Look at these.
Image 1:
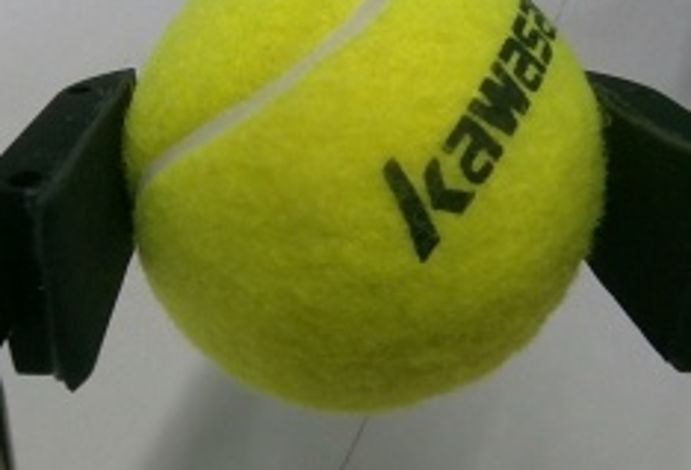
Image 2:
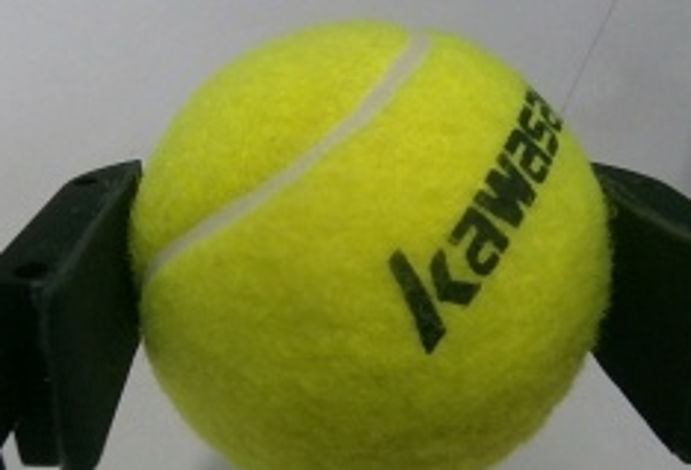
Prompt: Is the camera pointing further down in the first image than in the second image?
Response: Yes.

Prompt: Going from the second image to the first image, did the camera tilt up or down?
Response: Down.

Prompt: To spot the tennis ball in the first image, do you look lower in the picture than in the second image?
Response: No.

